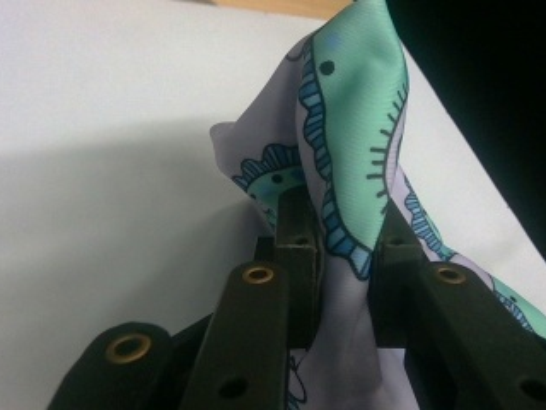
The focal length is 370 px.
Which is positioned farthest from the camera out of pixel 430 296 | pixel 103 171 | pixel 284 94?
pixel 103 171

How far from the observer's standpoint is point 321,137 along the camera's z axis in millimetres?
83

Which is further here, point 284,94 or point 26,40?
point 26,40

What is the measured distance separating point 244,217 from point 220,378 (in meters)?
0.165

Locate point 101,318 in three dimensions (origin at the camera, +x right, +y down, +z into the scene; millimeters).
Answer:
(-71, 47, 158)

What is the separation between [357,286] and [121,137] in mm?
164

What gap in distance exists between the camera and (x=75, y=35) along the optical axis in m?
0.216

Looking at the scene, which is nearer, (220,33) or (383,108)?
(383,108)

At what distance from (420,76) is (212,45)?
10.71 inches

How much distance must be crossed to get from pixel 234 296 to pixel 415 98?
386 mm

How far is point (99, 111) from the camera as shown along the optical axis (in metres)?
0.201

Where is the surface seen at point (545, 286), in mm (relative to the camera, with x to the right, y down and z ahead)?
(271, 81, 349)

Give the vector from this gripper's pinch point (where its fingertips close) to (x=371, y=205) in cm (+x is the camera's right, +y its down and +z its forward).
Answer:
(0.4, -0.8, -3.3)

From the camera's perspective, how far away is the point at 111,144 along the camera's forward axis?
196 mm

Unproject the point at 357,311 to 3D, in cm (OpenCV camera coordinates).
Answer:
(1.9, 2.3, 8.0)

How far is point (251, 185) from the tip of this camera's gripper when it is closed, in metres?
0.028

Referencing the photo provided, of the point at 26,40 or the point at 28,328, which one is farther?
the point at 26,40

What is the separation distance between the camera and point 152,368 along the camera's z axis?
5.6cm

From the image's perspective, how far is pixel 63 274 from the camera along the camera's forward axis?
6.26 inches

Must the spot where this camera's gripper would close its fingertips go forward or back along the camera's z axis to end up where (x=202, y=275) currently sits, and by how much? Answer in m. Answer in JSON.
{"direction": "forward", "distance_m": 0.075}

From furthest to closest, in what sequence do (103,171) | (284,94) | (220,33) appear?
(220,33) > (103,171) > (284,94)

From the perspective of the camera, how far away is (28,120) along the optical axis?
0.593ft

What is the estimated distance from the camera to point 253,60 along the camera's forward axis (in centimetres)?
28.4

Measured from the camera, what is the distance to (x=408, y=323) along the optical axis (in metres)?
0.076

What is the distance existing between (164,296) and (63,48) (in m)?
0.146

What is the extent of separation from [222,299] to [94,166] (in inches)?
5.79

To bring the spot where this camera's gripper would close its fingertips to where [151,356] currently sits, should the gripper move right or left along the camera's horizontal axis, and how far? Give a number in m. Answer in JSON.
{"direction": "left", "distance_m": 0.036}
